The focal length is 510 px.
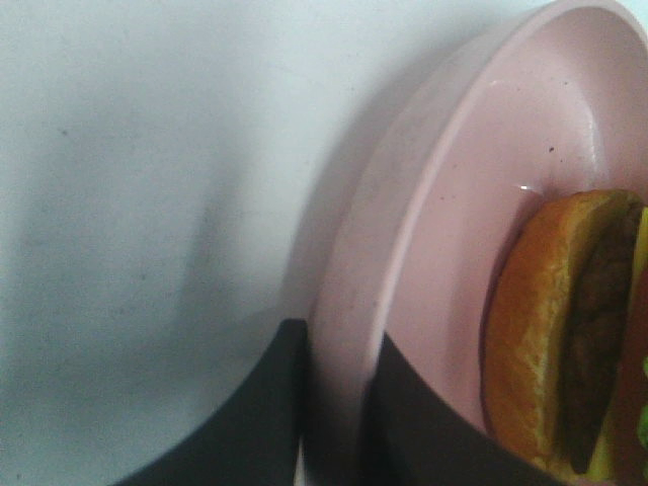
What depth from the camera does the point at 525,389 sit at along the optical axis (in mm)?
148

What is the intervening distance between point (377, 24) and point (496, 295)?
0.295 ft

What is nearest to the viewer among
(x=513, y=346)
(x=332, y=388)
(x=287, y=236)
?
(x=332, y=388)

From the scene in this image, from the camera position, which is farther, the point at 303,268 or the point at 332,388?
the point at 303,268

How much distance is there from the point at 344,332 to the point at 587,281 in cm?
8.8

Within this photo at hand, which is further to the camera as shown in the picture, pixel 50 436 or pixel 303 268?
pixel 303 268

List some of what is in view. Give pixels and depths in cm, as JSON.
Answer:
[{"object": "white table", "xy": [133, 152], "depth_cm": 10.6}, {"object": "pink plate", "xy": [446, 203], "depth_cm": 14.3}]

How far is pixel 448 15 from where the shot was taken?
161mm

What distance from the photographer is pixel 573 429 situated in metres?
0.141

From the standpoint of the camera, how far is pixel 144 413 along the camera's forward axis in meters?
0.112

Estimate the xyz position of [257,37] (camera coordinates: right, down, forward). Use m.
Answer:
(-0.016, -0.044, 0.121)

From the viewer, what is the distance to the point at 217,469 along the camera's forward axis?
62 millimetres

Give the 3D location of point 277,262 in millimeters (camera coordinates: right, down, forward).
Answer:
(-12, 10, 130)

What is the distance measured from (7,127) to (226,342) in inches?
2.56

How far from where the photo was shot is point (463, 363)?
156 mm

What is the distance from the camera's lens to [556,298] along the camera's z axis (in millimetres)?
147

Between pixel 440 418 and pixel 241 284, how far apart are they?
63mm

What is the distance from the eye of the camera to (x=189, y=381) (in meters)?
0.118
